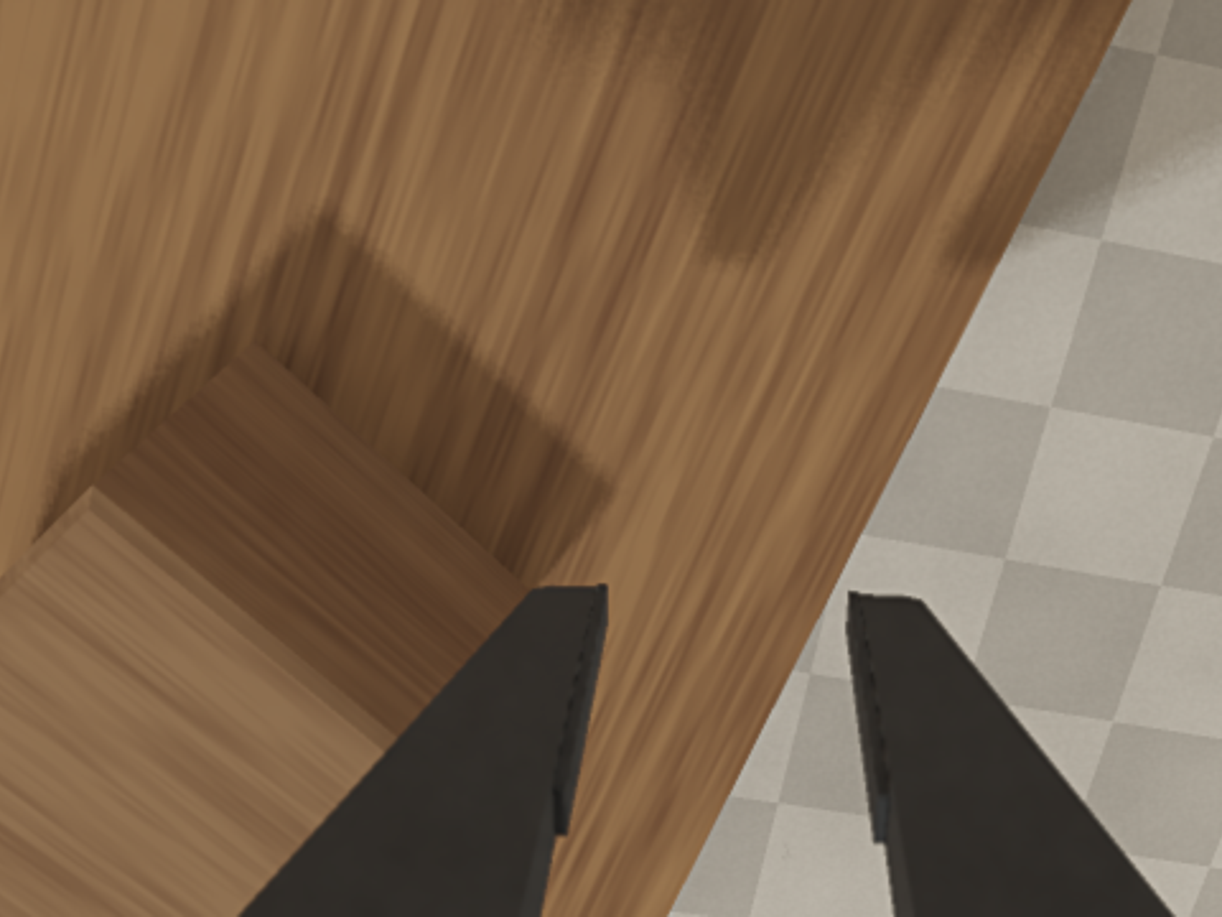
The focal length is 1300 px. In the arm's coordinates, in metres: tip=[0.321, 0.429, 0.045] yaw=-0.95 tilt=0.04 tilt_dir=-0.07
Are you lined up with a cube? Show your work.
Cube: pixel (197, 661)
Going straight down, the gripper lands at: (723, 399)
Error right in the image ~ -0.049 m
Error up in the image ~ -0.010 m
Image right, in the arm's axes = (cos(yaw), sin(yaw)) = (cos(-0.95), sin(-0.95)) = (0.582, -0.813)
Image up, in the arm's axes = (-sin(yaw), cos(yaw)) = (0.813, 0.582)
Move = error right * image right + error up * image up = -0.049 * (0.582, -0.813) + (-0.010) * (0.813, 0.582) = (-0.037, 0.034) m
Goal = tip + move = (0.321, 0.429) + (-0.037, 0.034) = (0.284, 0.463) m
Distance to move = sqrt((-0.037)**2 + 0.034**2) = 0.050 m
Lined up (within 0.02 m)? 0.050 >= 0.02, so no
